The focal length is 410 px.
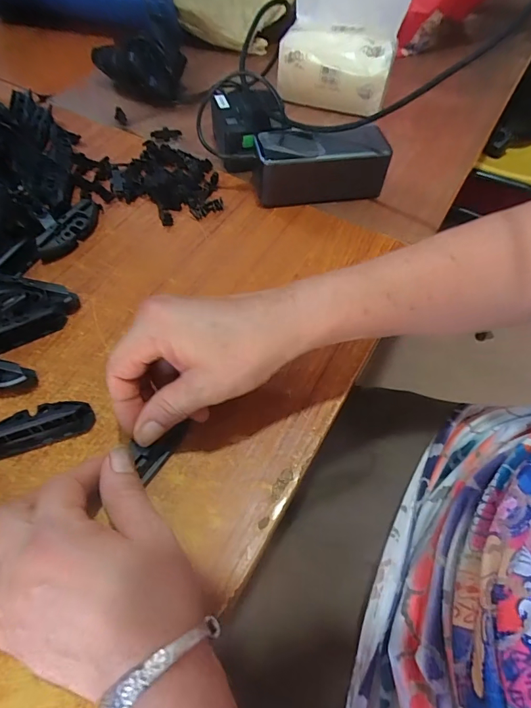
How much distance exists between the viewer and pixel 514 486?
0.25m

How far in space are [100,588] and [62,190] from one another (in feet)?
1.22

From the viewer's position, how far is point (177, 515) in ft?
0.85

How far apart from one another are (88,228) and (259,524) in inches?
12.18

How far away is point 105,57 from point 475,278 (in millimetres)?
536

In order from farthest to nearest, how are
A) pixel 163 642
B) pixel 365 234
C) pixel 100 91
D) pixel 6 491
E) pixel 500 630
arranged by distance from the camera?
pixel 100 91, pixel 365 234, pixel 6 491, pixel 500 630, pixel 163 642

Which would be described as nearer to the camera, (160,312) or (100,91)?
(160,312)

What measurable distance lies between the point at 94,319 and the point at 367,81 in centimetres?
41.9

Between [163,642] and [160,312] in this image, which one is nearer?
[163,642]

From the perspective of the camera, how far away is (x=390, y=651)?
0.926 ft

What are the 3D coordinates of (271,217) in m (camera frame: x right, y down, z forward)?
(0.006, -0.137, 0.410)

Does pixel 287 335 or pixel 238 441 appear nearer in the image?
pixel 287 335

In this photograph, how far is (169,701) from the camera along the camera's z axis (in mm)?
161

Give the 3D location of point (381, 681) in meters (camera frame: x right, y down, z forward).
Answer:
(0.079, 0.224, 0.280)

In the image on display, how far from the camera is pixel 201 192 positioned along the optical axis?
1.366ft

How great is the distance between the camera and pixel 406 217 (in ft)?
1.36

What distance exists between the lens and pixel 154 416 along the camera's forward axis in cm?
24.7

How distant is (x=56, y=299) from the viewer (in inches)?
13.15

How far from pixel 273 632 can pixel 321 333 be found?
247mm

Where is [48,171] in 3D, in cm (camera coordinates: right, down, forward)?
(-22.4, -18.8, 42.2)

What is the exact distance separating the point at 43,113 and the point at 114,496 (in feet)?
1.57

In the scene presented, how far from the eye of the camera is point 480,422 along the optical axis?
1.284 ft

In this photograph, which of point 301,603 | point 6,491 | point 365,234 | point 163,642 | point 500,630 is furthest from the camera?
point 365,234
